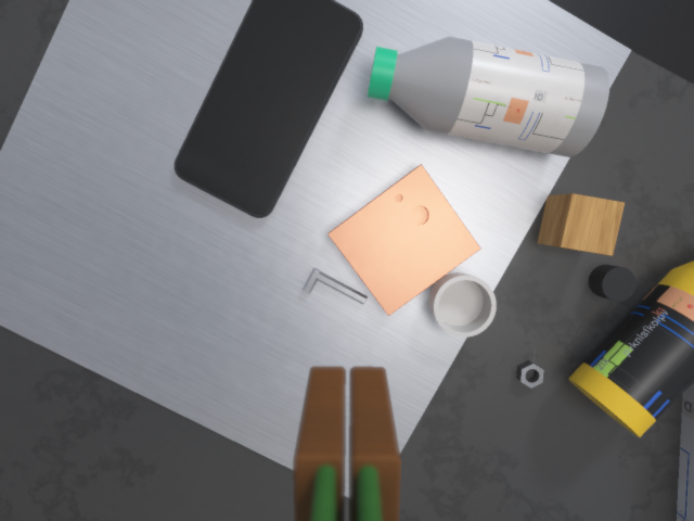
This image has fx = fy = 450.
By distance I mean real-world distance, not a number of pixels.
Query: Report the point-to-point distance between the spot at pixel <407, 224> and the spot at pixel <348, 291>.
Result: 2.5 inches
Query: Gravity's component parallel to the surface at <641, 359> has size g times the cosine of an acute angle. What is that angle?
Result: 48°
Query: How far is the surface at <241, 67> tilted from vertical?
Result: 90°
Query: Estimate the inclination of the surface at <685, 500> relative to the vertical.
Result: 0°
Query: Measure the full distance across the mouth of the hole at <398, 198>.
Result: 0.2 inches
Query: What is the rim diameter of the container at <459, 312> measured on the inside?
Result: 1.4 inches
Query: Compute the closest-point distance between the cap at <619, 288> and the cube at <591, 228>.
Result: 0.6 inches
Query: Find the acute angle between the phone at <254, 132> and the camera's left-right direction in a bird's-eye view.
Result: 62°
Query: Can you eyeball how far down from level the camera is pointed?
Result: 84°
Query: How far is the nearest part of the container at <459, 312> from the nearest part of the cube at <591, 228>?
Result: 1.9 inches
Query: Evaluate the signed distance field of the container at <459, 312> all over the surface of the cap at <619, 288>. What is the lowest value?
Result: 3.0 inches
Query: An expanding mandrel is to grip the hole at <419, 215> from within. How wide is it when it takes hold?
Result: 0.5 inches
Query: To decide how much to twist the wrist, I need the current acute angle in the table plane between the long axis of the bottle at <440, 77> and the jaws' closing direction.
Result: 10°
